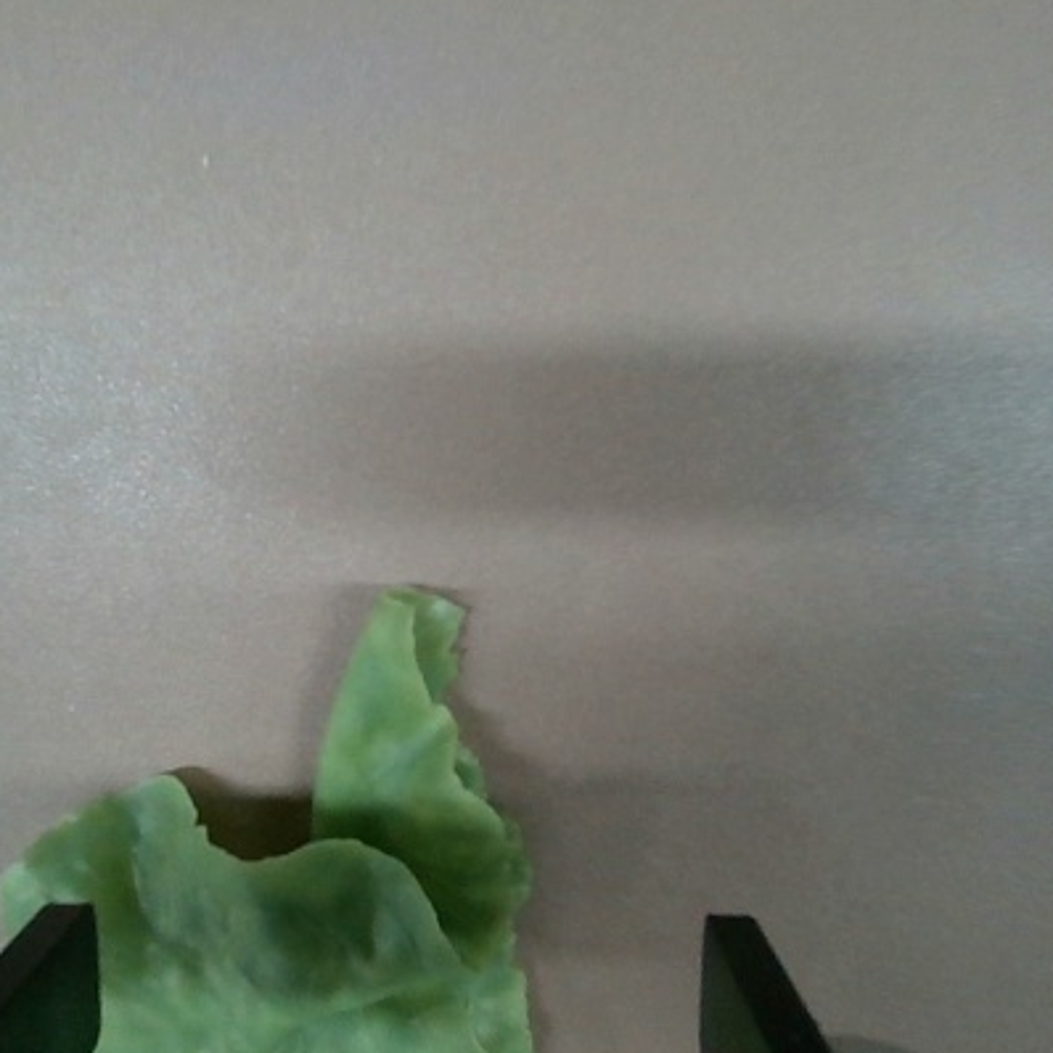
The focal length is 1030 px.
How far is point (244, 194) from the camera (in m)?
0.175
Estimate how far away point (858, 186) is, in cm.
17.6
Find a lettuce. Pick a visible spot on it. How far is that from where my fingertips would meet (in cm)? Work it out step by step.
Where the fingertips would meet: pixel (401, 962), depth: about 16.4 cm
Lettuce: pixel (313, 1038), depth: about 19.3 cm
Forward = object depth - fingertip depth = 19.3 - 16.4 = 2.9 cm
Right of the fingertips: about -1.8 cm
Down from the fingertips: about 2.5 cm
Distance = sqrt(forward^2 + right^2 + down^2) = sqrt(2.9^2 + (-1.8)^2 + 2.5^2) = 4.2 cm
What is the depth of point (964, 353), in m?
0.180
